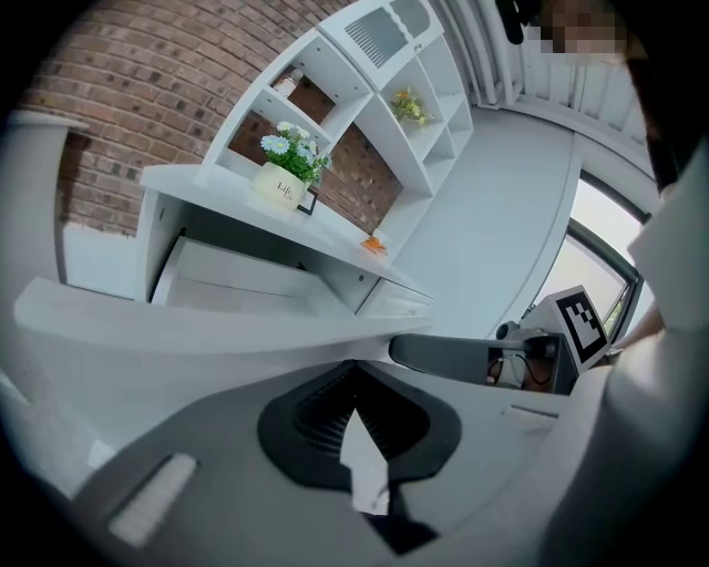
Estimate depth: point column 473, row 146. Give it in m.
~1.066 meters
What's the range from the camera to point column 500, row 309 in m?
~0.878 meters
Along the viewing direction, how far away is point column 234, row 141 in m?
~0.456 meters
